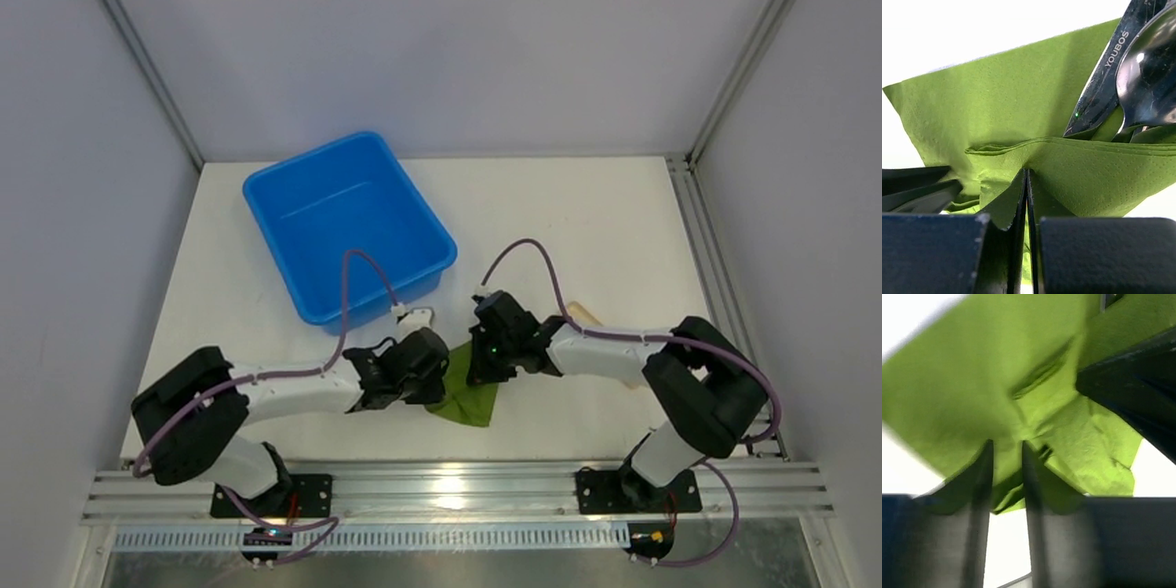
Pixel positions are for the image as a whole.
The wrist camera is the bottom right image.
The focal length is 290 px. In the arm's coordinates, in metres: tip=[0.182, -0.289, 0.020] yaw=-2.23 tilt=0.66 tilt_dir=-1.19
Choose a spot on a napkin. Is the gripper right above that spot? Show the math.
Napkin: at (997, 370)
Spot straight below the gripper: (1000, 444)
Error right in the picture ≈ -0.002 m
Error up in the picture ≈ 0.042 m
Picture right, in the arm's axes = (cos(yaw), sin(yaw)) = (cos(-2.23), sin(-2.23)) = (-0.612, -0.790)
Picture up, in the arm's axes = (-sin(yaw), cos(yaw)) = (0.790, -0.612)
Move = error right * picture right + error up * picture up = -0.002 * (-0.612, -0.790) + 0.042 * (0.790, -0.612) = (0.034, -0.024) m
New position = tip + move = (0.182, -0.289) + (0.034, -0.024) = (0.216, -0.313) m
Length of the move = sqrt(0.034^2 + (-0.024)^2) = 0.042 m
Lined up (within 0.02 m)? 0.042 >= 0.02, so no
